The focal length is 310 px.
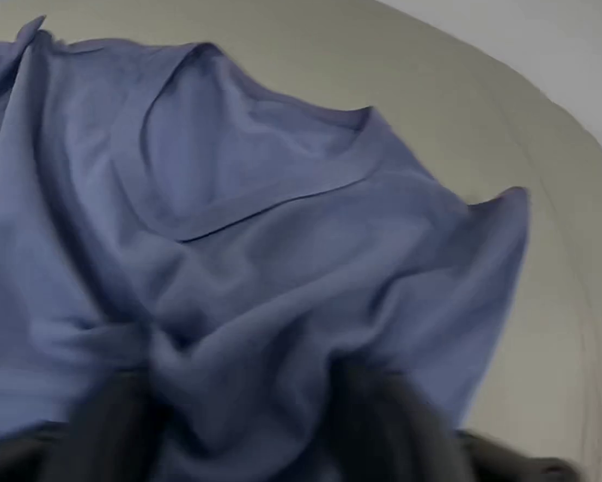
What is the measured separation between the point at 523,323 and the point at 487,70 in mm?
704

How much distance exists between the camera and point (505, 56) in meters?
0.605

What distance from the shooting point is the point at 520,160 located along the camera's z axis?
0.485m

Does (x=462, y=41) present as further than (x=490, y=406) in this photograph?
Yes

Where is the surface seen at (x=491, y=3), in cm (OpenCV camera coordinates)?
(48.9, -56.1, 51.4)

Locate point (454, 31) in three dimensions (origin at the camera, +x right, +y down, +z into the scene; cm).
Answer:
(40.7, -51.8, 60.6)

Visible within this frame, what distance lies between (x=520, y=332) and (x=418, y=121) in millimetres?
327

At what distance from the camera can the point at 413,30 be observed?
63.7 cm

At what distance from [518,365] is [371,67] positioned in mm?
520

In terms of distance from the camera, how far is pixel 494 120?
1.803 feet

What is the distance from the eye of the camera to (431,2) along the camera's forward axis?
1.860 ft

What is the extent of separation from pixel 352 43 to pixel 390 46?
0.366 ft

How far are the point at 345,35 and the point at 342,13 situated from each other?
144 mm

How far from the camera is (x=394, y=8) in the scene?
1.987 feet

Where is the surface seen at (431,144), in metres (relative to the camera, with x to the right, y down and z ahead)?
(0.190, -0.136, 0.409)

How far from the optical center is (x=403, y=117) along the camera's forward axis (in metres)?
0.431

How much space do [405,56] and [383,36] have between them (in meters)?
0.090

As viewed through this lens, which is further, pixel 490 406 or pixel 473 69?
pixel 473 69

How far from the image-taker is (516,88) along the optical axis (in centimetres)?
65.7

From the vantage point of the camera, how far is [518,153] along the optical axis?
0.501 meters
